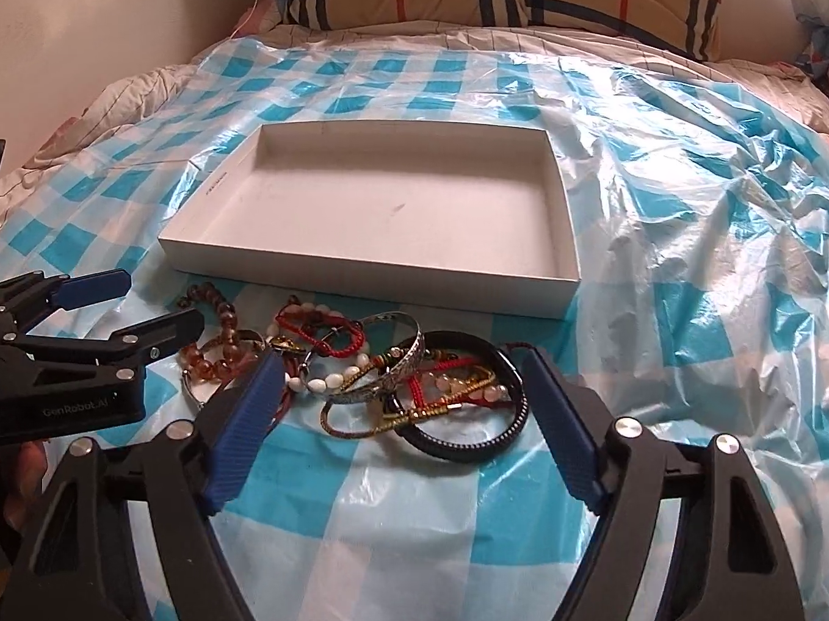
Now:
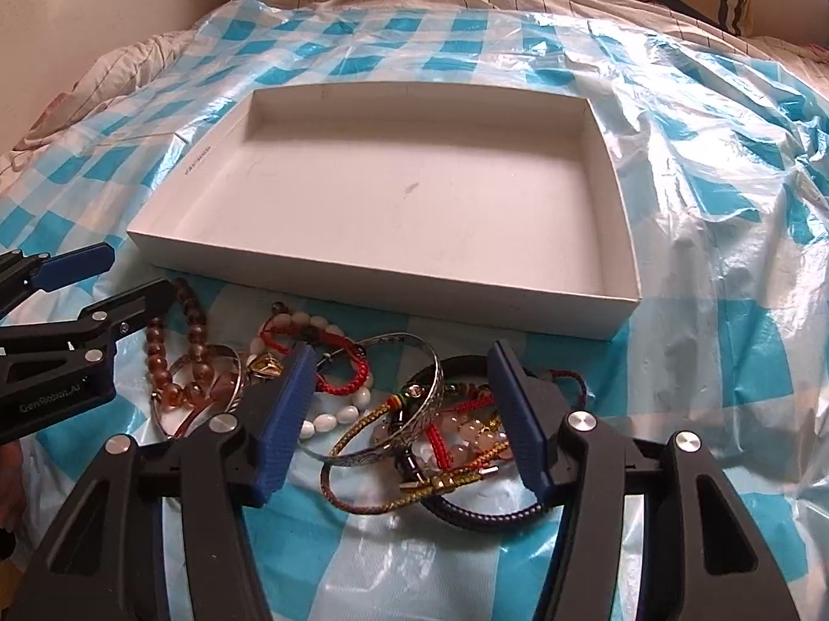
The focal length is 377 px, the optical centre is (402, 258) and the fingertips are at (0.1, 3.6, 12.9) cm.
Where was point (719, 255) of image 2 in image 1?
[655, 248]
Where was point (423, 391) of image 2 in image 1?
[402, 352]
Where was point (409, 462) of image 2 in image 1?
[394, 403]
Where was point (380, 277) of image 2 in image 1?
[375, 268]
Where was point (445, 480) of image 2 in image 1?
[419, 412]
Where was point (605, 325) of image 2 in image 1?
[555, 302]
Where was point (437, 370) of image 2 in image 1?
[418, 339]
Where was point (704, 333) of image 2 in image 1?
[642, 309]
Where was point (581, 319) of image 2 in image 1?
[536, 298]
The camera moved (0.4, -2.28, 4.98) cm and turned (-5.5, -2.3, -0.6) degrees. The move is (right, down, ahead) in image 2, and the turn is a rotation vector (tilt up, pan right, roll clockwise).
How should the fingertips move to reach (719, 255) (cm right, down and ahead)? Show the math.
Match in image 1: (655, 248)
Lens distortion: significant, but it mostly cancels in the depth
Without the rotation = (655, 248) rotated by (5.5, 2.3, 0.6) degrees = (680, 214)
Shift in y = 214 - 255 = -41 px
Pixels from centre = 214 - 258 = -44 px
Depth = (focal length * move down - pixels from centre * move ahead) / shift = (377 * (-2.28) - (-44) * 4.98) / (-41) = (-859.56 - (-219.12)) / (-41) = -640.44 / (-41) = 15.6 cm
Right of the camera: about 17.9 cm
Down from the camera: about -0.2 cm
From the fingertips = (right, down, depth) - fingertips = (17.9, -0.2, 15.6) - (0.1, 3.6, 12.9) = (17.8, -3.8, 2.7) cm
Between the fingers? no
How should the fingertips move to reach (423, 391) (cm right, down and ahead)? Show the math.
Match in image 1: (402, 352)
Lens distortion: small
Without the rotation = (402, 352) rotated by (5.5, 2.3, 0.6) degrees = (416, 314)
Shift in y = 314 - 391 = -77 px
Pixels from centre = 314 - 258 = 56 px
Depth = (focal length * move down - pixels from centre * move ahead) / shift = (377 * (-2.28) - 56 * 4.98) / (-77) = (-859.56 - 278.88) / (-77) = -1138.44 / (-77) = 14.8 cm
Right of the camera: about 0.9 cm
Down from the camera: about 5.5 cm
From the fingertips = (right, down, depth) - fingertips = (0.9, 5.5, 14.8) - (0.1, 3.6, 12.9) = (0.8, 1.9, 1.9) cm
Between the fingers? no
